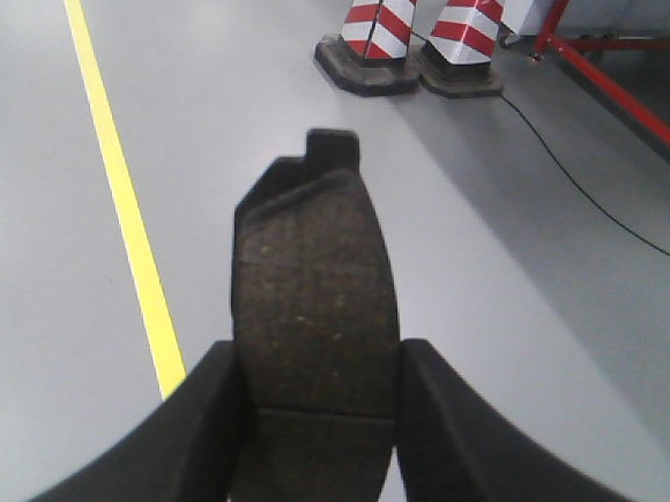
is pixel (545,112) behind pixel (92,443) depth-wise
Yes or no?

Yes

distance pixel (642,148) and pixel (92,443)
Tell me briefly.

From pixel (642,148) to pixel (92,443) it is 7.5 ft.

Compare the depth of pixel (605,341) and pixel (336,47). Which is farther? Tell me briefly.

Comparing pixel (605,341) with pixel (336,47), the object at greater depth is pixel (336,47).

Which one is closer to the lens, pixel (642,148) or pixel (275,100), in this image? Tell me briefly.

In the comparison between pixel (642,148) and pixel (275,100), the closer to the camera is pixel (275,100).

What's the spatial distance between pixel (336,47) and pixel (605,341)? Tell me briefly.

As the crow flies, pixel (336,47) to pixel (605,341) is 4.8 ft.

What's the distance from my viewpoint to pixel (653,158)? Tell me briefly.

The camera sees pixel (653,158) at a depth of 7.6 ft.

